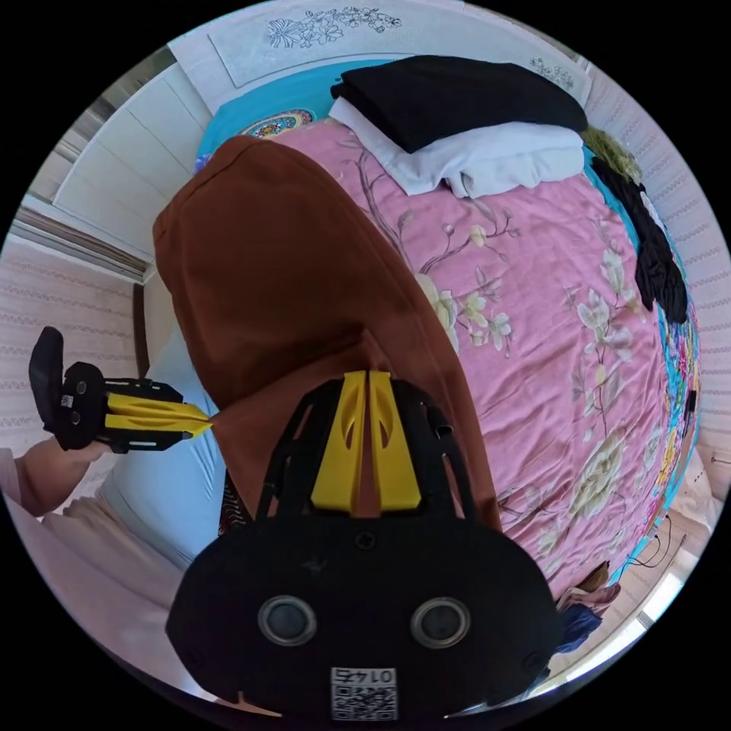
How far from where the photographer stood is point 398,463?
70mm

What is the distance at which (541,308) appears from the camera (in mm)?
184

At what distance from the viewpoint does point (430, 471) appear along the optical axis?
0.07 m

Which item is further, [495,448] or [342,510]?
[495,448]

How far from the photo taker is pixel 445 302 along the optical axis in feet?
0.60

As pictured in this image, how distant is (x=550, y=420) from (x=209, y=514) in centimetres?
49.0

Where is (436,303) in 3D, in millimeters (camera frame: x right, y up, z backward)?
(63, 64, -184)

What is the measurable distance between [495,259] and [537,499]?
0.953 feet

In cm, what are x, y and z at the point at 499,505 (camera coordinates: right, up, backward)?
(15.2, -15.3, -18.9)

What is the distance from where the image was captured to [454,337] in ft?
0.60

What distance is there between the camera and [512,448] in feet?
0.62

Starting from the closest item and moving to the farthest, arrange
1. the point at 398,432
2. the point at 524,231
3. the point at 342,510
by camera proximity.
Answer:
the point at 342,510 → the point at 398,432 → the point at 524,231

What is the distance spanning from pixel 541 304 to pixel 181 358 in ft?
1.48

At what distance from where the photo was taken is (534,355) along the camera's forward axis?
0.615ft

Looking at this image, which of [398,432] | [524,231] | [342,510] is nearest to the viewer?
[342,510]

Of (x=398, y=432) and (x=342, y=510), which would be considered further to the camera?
(x=398, y=432)

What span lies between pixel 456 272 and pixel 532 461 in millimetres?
226

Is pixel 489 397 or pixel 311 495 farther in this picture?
pixel 489 397

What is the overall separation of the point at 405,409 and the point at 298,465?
49 mm

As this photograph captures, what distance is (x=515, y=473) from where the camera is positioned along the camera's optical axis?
0.19 m

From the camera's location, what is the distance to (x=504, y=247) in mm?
182

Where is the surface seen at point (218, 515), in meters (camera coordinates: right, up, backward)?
(-0.251, -0.239, -0.254)

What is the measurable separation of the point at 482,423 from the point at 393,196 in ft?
0.84
